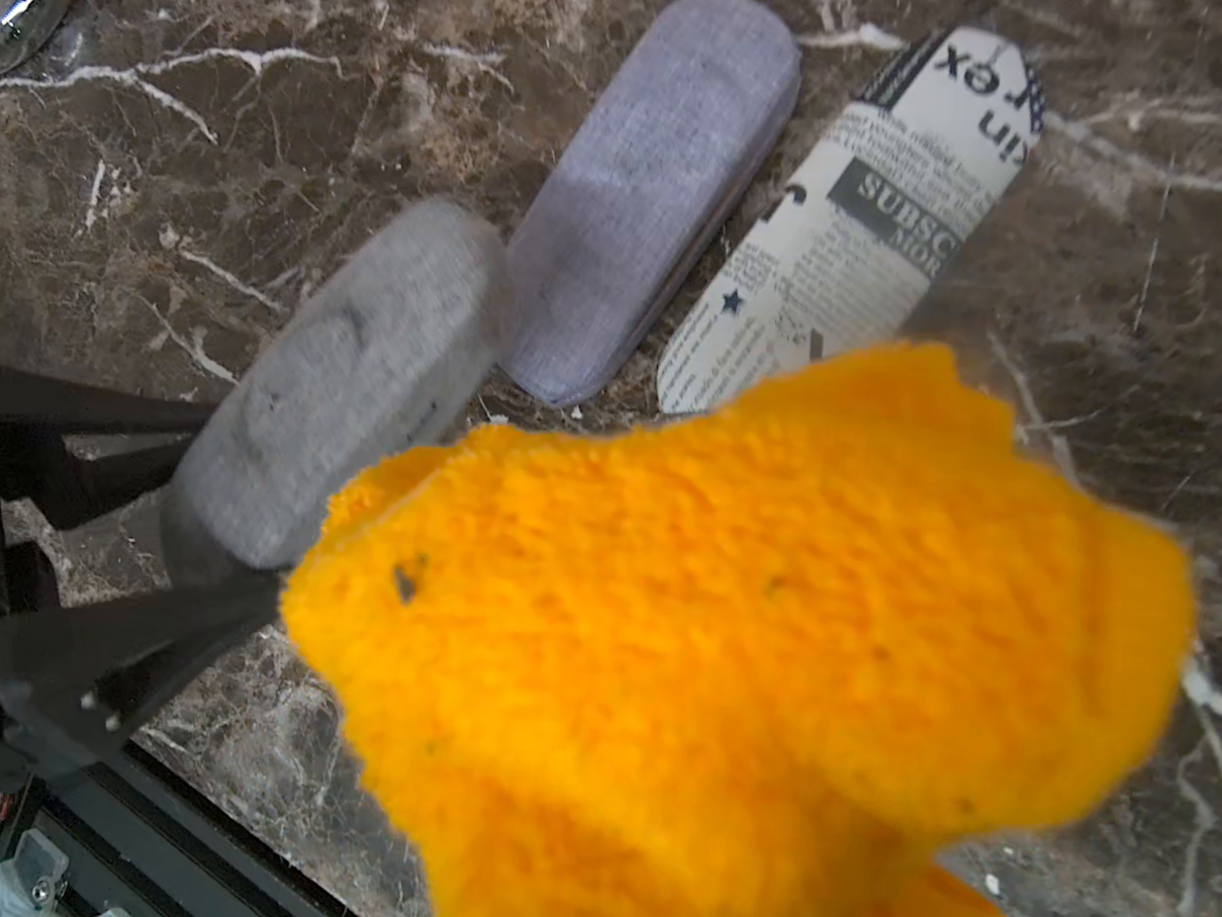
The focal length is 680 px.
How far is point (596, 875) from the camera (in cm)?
6.3
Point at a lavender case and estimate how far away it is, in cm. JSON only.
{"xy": [660, 201], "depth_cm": 25.2}
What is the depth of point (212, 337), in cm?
36.1
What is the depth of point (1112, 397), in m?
0.228
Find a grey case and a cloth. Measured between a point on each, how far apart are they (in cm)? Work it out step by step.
Grey case: at (344, 389), depth ≈ 20.3 cm
Cloth: at (744, 651), depth ≈ 6.4 cm
Offset in the image plane ≈ 9.9 cm
Depth offset = 20.3 − 6.4 = 13.9 cm
Distance = √(offset in the image plane² + depth offset²) = √(9.9² + 13.9²) = 17.1 cm
